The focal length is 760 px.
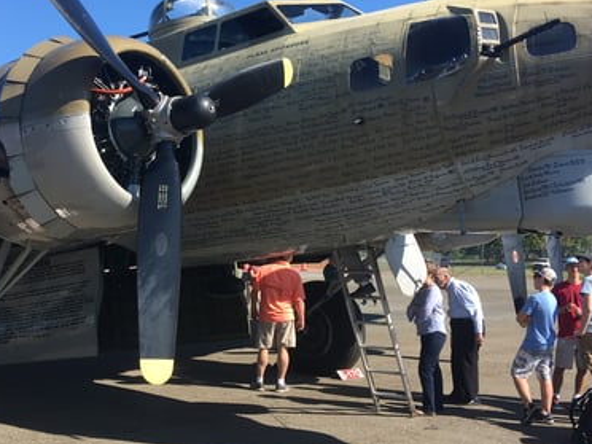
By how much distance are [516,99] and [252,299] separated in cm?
495

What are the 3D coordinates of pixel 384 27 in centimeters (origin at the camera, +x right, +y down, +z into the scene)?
(78, -171, 670)

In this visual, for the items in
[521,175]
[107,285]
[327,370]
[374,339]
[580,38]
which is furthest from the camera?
[374,339]

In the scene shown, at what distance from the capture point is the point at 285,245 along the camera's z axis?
7501 millimetres

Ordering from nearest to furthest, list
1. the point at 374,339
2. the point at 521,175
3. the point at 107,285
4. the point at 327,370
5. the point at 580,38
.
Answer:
the point at 580,38 < the point at 521,175 < the point at 107,285 < the point at 327,370 < the point at 374,339

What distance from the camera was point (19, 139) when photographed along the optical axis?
5836 mm

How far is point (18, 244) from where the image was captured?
21.1ft

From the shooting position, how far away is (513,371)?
25.5 feet

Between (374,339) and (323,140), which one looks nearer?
(323,140)

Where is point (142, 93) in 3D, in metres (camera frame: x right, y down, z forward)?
(-1.22, -1.03, 5.96)

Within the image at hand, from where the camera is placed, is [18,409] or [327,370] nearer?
[18,409]

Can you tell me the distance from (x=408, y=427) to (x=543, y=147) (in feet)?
9.71

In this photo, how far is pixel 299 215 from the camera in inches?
276

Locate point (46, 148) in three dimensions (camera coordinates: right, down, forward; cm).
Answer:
(-192, -56, 574)

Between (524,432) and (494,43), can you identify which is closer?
(494,43)

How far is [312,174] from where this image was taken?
6719 millimetres

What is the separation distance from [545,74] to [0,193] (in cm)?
440

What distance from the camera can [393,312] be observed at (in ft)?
72.9

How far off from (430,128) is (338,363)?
483cm

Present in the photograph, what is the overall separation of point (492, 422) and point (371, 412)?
3.87 feet

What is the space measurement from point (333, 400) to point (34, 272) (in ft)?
11.8

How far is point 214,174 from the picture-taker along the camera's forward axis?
23.6 feet

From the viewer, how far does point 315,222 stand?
7.02 meters
